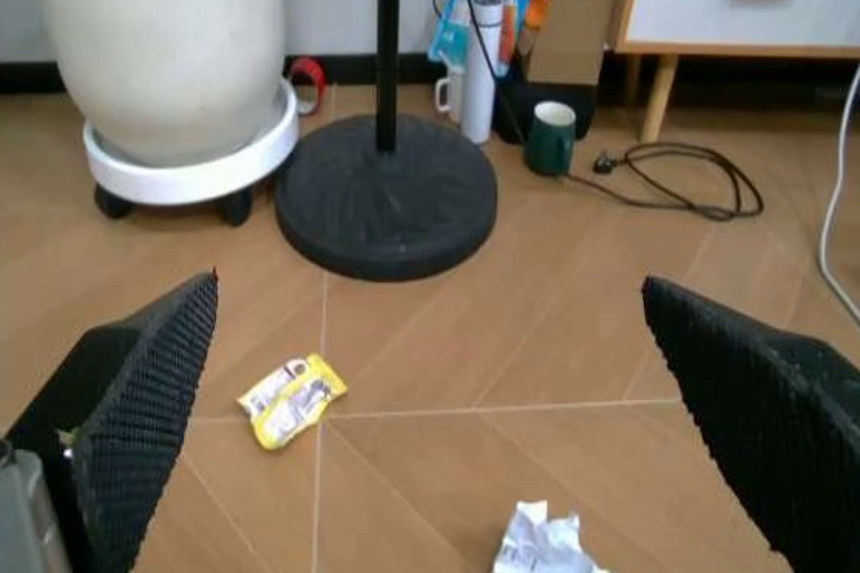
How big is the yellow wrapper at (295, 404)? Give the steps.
Physical size ≈ 8.4 cm
Edge pixels: (272, 372), (310, 425)
Size in the image = √((310 − 272)² + (425 − 372)²) = 65 px
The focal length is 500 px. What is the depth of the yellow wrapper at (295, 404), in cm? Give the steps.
Distance from the camera = focal length × physical size ÷ size in the image = 500 × 8.4 ÷ 65 = 64.6 cm
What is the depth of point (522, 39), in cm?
106.5
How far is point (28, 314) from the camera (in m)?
0.77
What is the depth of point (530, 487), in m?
0.59
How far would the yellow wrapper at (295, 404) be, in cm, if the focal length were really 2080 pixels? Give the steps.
Distance from the camera = focal length × physical size ÷ size in the image = 2080 × 8.4 ÷ 65 = 268.8 cm
